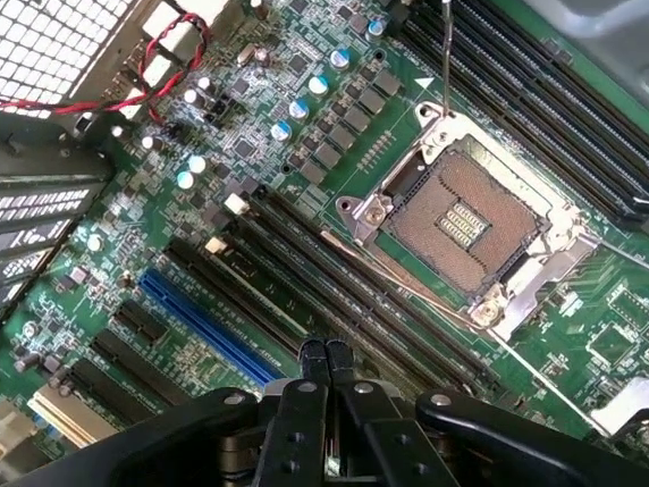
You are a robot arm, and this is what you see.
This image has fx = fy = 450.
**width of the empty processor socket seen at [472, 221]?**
roughly 5.8cm

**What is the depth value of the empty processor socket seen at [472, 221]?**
The empty processor socket seen at [472, 221] sits about 20.6cm away.

